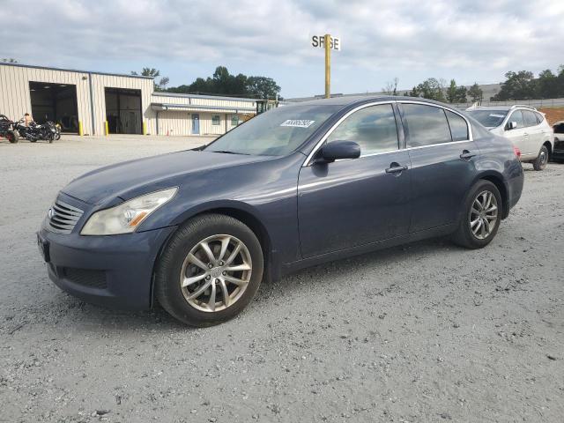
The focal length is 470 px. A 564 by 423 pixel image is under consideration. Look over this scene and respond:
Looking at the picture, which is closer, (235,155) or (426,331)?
(426,331)

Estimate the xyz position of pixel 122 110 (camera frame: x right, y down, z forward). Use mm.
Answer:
(-16475, -10393, 48000)

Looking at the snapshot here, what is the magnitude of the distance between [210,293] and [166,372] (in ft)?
2.14

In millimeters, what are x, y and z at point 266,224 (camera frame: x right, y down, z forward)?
(-112, 92, 3371)

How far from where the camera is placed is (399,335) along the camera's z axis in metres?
3.12

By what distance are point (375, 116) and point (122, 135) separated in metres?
40.4

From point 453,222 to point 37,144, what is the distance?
79.9 feet

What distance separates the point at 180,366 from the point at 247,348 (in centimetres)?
44

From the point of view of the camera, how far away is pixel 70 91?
44.6 metres

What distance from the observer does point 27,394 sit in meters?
2.45

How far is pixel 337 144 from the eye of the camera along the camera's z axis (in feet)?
11.9

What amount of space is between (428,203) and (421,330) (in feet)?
5.21

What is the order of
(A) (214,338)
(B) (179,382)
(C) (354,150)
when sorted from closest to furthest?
1. (B) (179,382)
2. (A) (214,338)
3. (C) (354,150)

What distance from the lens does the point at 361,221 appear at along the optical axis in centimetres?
389

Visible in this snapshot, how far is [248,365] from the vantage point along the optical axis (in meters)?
2.76

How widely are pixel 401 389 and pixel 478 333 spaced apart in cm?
94

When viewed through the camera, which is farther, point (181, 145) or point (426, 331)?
point (181, 145)

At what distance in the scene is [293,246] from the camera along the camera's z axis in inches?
139

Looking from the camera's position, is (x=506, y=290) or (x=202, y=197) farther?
(x=506, y=290)

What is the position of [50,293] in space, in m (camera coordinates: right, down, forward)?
(-1.89, 0.67, 3.80)

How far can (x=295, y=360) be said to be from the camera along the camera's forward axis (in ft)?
9.20

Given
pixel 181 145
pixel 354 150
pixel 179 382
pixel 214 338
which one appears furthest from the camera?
pixel 181 145

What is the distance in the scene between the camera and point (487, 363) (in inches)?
109
